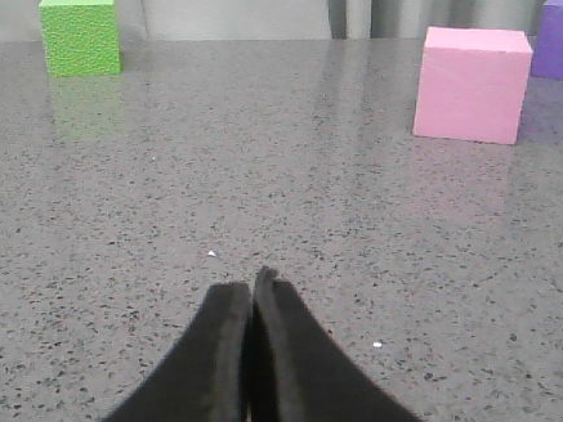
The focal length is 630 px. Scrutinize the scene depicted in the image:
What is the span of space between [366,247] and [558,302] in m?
0.081

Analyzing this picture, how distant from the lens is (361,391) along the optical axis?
0.265 feet

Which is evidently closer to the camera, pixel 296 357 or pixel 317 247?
pixel 296 357

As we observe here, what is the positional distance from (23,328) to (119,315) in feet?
0.116

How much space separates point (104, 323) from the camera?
0.242 m

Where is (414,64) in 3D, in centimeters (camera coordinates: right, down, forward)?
(12.1, -13.4, 58.0)

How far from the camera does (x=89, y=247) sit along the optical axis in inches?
11.41

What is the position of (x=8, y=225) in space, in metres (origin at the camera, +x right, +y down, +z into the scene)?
(-0.134, 0.007, 0.306)

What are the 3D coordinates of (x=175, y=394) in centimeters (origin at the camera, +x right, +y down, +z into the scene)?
(-1.3, 2.2, 7.8)

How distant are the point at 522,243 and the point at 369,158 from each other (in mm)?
113

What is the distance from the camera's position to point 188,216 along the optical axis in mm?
318

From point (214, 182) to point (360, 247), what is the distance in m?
0.100

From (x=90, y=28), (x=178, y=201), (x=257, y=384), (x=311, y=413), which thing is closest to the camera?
(x=311, y=413)

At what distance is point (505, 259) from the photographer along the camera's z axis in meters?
0.289

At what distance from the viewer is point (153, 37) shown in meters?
0.668

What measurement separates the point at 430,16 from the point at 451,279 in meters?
0.497

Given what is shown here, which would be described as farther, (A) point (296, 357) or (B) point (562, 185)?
(B) point (562, 185)

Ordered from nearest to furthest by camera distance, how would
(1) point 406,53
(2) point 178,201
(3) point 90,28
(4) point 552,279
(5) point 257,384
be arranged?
(5) point 257,384 → (4) point 552,279 → (2) point 178,201 → (3) point 90,28 → (1) point 406,53

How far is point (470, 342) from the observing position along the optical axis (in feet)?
0.782

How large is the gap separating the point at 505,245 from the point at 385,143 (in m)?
0.130

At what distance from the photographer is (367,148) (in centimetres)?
40.1

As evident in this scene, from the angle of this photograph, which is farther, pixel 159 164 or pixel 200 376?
pixel 159 164

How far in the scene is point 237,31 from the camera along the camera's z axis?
66.7cm
